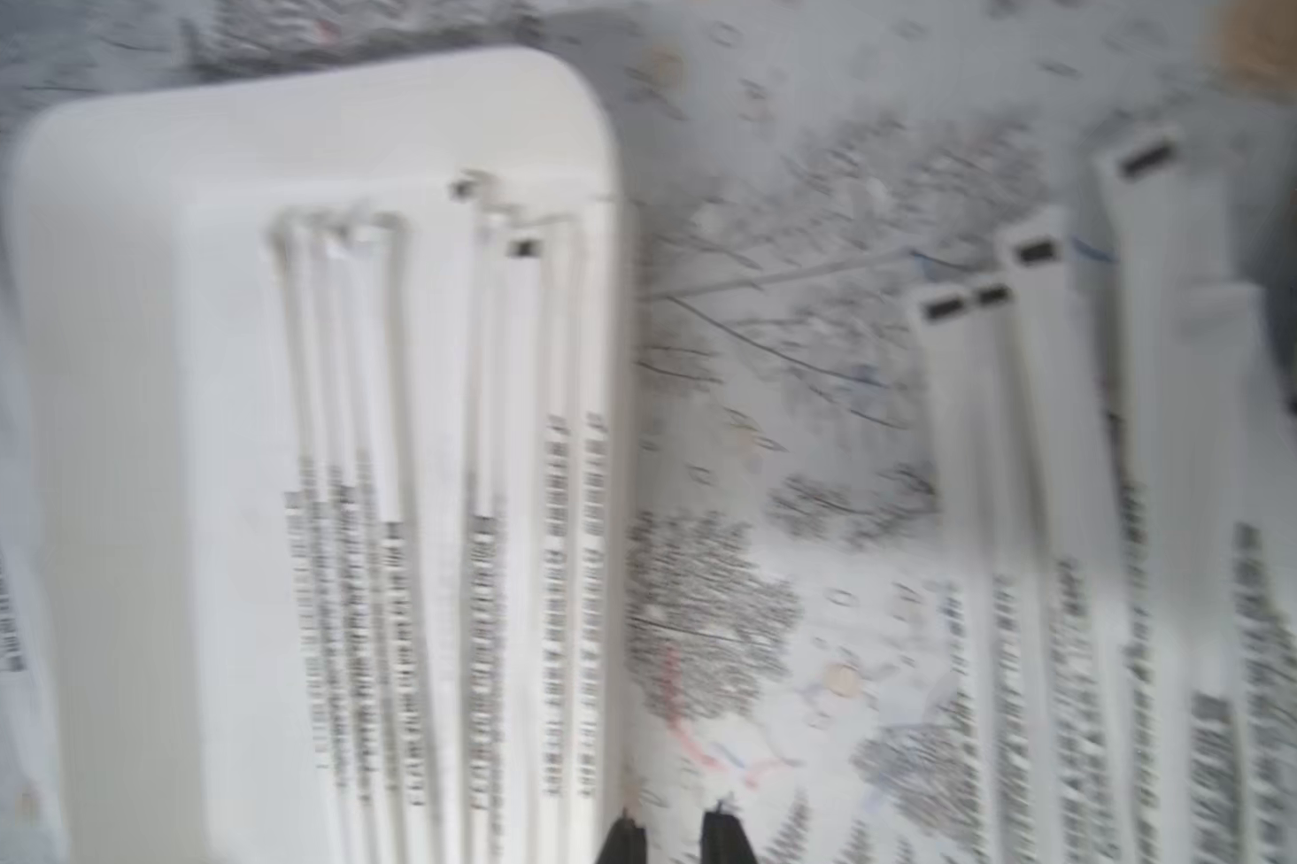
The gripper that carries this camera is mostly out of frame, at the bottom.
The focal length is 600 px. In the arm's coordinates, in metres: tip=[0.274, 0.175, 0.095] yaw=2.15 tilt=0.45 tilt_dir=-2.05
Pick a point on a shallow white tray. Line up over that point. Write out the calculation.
Shallow white tray: pixel (152, 182)
Where the gripper would land: (741, 670)
Error right in the image: about -0.179 m
Error up in the image: about 0.135 m
Image right, in the arm's axes = (cos(yaw), sin(yaw)) = (cos(2.15), sin(2.15)) = (-0.547, 0.837)
Image up, in the arm's axes = (-sin(yaw), cos(yaw)) = (-0.837, -0.547)
Move = error right * image right + error up * image up = -0.179 * (-0.547, 0.837) + 0.135 * (-0.837, -0.547) = (-0.015, -0.224) m
Target = tip + move = (0.274, 0.175) + (-0.015, -0.224) = (0.259, -0.049) m
Distance to move = sqrt((-0.015)^2 + (-0.224)^2) = 0.225 m
Lined up before the move (within 0.02 m)? 0.225 >= 0.02, so no
